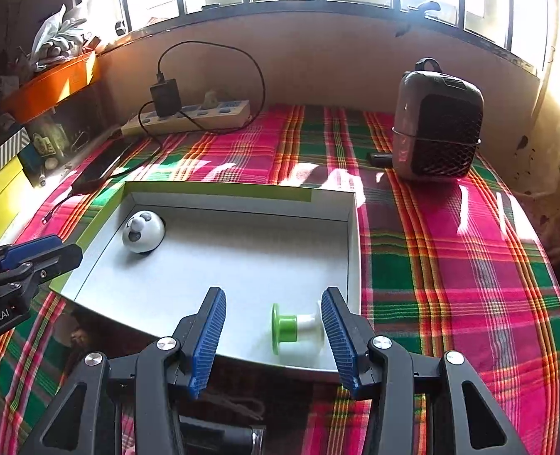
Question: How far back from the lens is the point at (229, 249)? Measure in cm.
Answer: From the lens, the point at (229, 249) is about 21.6 centimetres away.

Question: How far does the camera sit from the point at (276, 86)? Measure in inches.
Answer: In camera coordinates, the point at (276, 86) has a depth of 17.7 inches.

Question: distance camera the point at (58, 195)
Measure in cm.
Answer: The point at (58, 195) has a depth from the camera of 30.6 centimetres.

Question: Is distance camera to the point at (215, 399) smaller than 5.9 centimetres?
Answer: No

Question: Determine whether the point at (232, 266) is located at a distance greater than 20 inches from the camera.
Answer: No

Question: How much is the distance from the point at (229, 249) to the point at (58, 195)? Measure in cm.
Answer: The segment joining the point at (229, 249) and the point at (58, 195) has a length of 34.6 centimetres.

